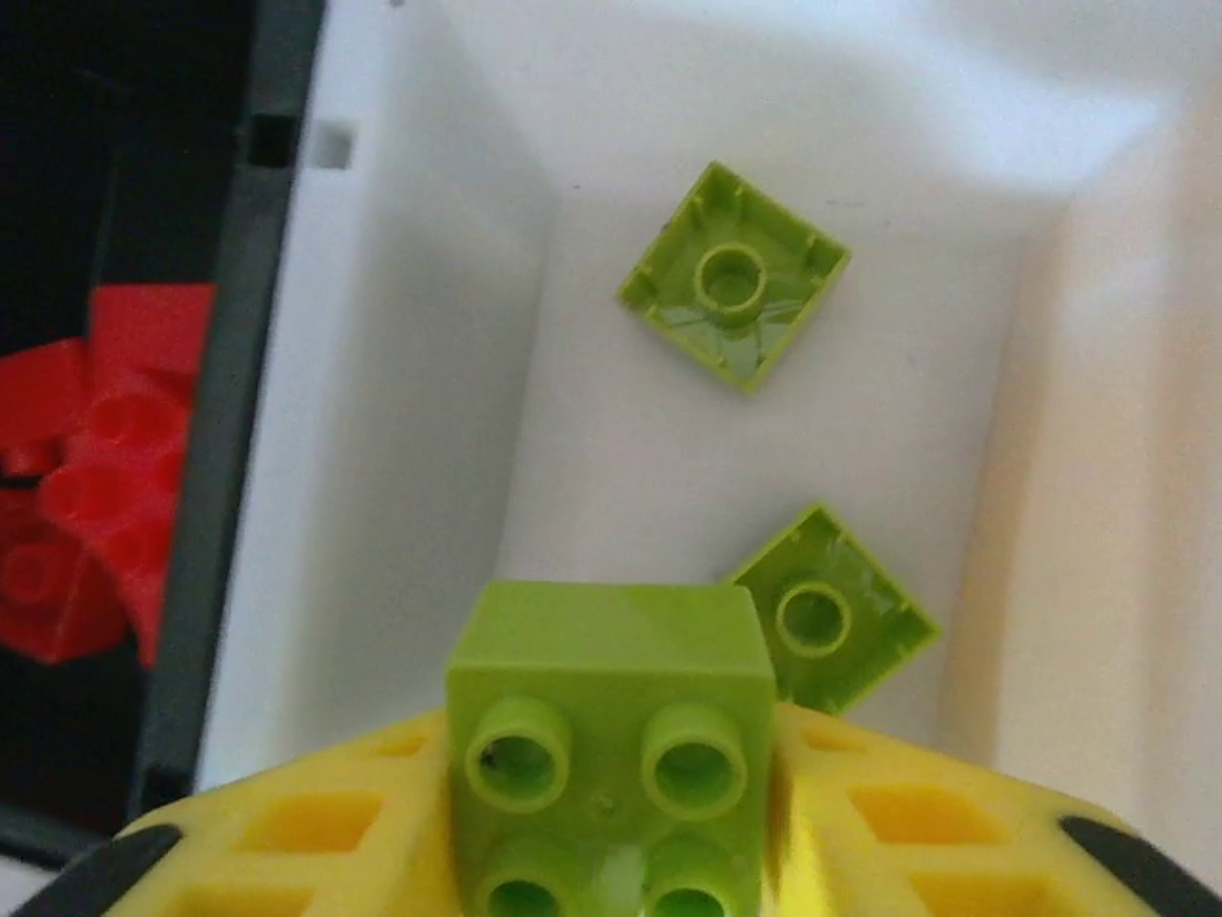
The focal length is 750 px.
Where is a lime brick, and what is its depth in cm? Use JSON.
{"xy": [611, 707], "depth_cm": 7.2}
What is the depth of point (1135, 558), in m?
0.088
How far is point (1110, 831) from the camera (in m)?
0.061
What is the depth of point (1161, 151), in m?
0.097
